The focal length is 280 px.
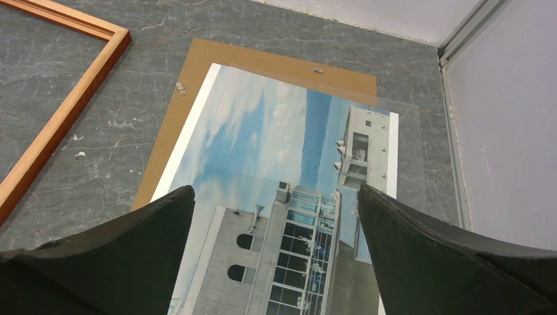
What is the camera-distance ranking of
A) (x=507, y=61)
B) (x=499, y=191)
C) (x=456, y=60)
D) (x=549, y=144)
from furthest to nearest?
(x=456, y=60) → (x=507, y=61) → (x=499, y=191) → (x=549, y=144)

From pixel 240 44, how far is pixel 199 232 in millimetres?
303

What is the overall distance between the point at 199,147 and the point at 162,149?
4.6cm

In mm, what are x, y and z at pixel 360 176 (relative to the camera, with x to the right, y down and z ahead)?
(113, 24, 386)

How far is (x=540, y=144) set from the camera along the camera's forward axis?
0.35 metres

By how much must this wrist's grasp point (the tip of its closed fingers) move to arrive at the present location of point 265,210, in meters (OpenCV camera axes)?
(-0.013, 0.047, 0.197)

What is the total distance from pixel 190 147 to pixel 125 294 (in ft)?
0.97

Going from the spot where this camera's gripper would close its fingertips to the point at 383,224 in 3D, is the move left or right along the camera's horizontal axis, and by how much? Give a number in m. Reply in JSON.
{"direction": "right", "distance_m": 0.044}

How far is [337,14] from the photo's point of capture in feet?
1.73

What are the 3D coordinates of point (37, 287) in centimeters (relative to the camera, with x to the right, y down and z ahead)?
(-4.6, 2.5, 5.4)

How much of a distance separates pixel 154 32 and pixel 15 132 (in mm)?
232

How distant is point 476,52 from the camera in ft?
1.60

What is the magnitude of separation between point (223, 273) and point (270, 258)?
0.06 m

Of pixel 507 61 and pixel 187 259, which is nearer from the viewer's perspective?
pixel 187 259

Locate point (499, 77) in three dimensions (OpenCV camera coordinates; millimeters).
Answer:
(339, -123, 429)

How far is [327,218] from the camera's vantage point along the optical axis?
354 millimetres

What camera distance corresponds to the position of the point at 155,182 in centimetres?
34.3

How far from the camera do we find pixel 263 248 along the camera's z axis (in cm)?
32.7

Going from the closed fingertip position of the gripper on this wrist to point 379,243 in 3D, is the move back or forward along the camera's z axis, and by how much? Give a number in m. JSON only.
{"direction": "back", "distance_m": 0.032}

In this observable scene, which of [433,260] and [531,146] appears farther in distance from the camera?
[531,146]

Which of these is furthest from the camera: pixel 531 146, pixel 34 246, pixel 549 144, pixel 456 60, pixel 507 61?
pixel 456 60

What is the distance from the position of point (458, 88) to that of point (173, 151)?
50.4 centimetres

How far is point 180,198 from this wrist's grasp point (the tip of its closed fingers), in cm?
4.7

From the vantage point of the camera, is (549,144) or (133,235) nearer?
(133,235)

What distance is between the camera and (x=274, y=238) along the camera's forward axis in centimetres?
33.4

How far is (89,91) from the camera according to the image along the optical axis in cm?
37.2

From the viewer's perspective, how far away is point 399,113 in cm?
44.6
